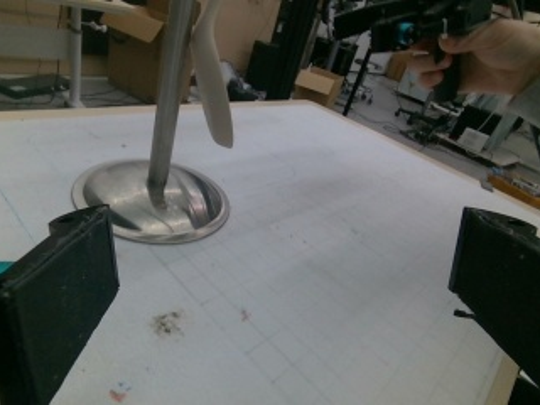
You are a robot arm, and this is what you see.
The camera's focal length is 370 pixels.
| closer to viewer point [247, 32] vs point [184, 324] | Point [184, 324] |
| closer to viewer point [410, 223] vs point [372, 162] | Point [410, 223] |
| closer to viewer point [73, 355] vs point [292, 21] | Point [73, 355] |
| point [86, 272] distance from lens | 70 mm |
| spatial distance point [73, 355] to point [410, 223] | 455 mm |
